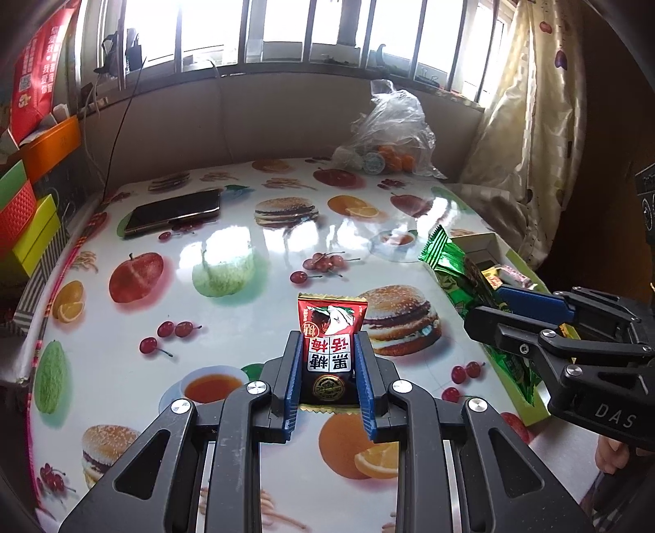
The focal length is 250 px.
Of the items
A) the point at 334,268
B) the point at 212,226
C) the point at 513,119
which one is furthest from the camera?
the point at 513,119

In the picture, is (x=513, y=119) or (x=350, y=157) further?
(x=513, y=119)

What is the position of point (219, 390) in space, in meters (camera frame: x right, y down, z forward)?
(-0.086, 0.093, 0.176)

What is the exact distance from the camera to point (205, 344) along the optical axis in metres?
0.202

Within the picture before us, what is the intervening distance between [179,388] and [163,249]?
7.41 inches

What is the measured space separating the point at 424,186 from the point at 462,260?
16.36 inches

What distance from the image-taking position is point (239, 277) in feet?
0.851

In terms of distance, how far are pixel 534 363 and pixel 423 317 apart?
0.170m

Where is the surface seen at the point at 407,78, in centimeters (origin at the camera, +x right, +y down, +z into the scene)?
(20.7, -50.2, 47.3)

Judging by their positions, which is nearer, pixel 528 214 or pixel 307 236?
pixel 307 236

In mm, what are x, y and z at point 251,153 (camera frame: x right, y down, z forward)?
(-165, -270, 497)

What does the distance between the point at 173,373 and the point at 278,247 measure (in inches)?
7.30

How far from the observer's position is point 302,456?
149mm

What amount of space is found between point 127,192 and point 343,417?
0.539 metres

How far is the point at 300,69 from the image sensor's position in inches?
15.93

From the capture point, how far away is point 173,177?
16.50 inches

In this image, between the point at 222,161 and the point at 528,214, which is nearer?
the point at 222,161

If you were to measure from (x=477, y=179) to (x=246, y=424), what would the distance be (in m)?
0.844

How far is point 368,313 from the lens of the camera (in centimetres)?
24.6

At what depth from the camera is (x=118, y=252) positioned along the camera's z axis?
263 millimetres

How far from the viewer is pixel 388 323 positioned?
23.9 cm

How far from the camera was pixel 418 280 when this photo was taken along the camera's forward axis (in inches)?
11.19

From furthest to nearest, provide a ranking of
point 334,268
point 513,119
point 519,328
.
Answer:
point 513,119 > point 334,268 > point 519,328
